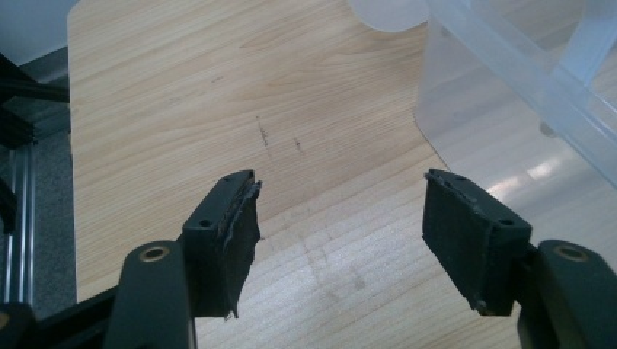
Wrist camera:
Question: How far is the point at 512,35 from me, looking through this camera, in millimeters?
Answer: 108

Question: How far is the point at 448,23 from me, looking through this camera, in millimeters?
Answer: 131

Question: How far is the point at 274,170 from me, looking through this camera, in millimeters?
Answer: 219

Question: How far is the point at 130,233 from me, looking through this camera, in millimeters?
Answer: 216

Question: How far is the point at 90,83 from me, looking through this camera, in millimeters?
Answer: 293

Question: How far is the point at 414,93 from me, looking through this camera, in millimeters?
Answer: 228

